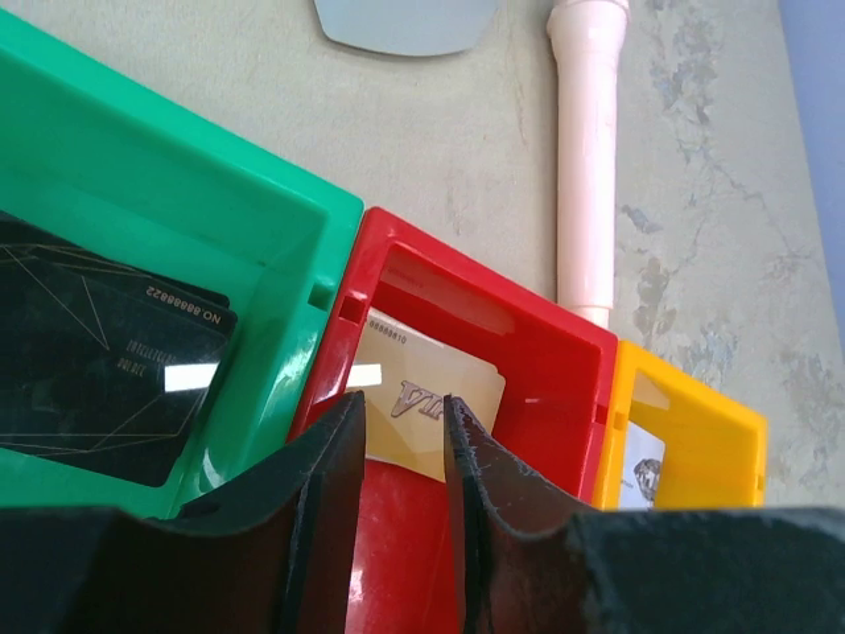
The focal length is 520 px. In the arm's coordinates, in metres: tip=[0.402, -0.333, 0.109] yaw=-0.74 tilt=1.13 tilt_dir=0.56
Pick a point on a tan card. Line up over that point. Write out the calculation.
Tan card: pixel (403, 370)
Where the gripper would land: (307, 414)
Gap right in the image ≈ 0.029 m
Gap up in the image ≈ 0.017 m
Image right, in the arm's axes = (cos(yaw), sin(yaw)) = (cos(-0.74), sin(-0.74)) = (0.738, -0.674)
Image up, in the arm's axes = (-sin(yaw), cos(yaw)) = (0.674, 0.738)
Move = gap right * image right + gap up * image up = 0.029 * (0.738, -0.674) + 0.017 * (0.674, 0.738) = (0.033, -0.007) m
New position = tip + move = (0.402, -0.333) + (0.033, -0.007) = (0.435, -0.340) m
Length of the move = sqrt(0.033^2 + (-0.007)^2) = 0.034 m
Already lined up (within 0.02 m)? 0.034 >= 0.02, so no
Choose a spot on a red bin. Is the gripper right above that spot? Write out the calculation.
Red bin: pixel (552, 357)
Where the gripper would land: (307, 414)
Gap right in the image ≈ 0.085 m
Gap up in the image ≈ 0.024 m
Image right, in the arm's axes = (cos(yaw), sin(yaw)) = (cos(-0.74), sin(-0.74)) = (0.738, -0.674)
Image up, in the arm's axes = (-sin(yaw), cos(yaw)) = (0.674, 0.738)
Move = gap right * image right + gap up * image up = 0.085 * (0.738, -0.674) + 0.024 * (0.674, 0.738) = (0.079, -0.040) m
New position = tip + move = (0.402, -0.333) + (0.079, -0.040) = (0.481, -0.373) m
Length of the move = sqrt(0.079^2 + (-0.040)^2) = 0.089 m
Lined up (within 0.02 m)? 0.089 >= 0.02, so no
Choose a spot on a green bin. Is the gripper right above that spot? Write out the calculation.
Green bin: pixel (110, 165)
Where the gripper would land: (307, 414)
Gap right in the image ≈ -0.082 m
Gap up in the image ≈ 0.073 m
Image right, in the arm's axes = (cos(yaw), sin(yaw)) = (cos(-0.74), sin(-0.74)) = (0.738, -0.674)
Image up, in the arm's axes = (-sin(yaw), cos(yaw)) = (0.674, 0.738)
Move = gap right * image right + gap up * image up = -0.082 * (0.738, -0.674) + 0.073 * (0.674, 0.738) = (-0.011, 0.109) m
New position = tip + move = (0.402, -0.333) + (-0.011, 0.109) = (0.391, -0.224) m
Length of the move = sqrt((-0.011)^2 + 0.109^2) = 0.110 m
Lined up (within 0.02 m)? 0.110 >= 0.02, so no
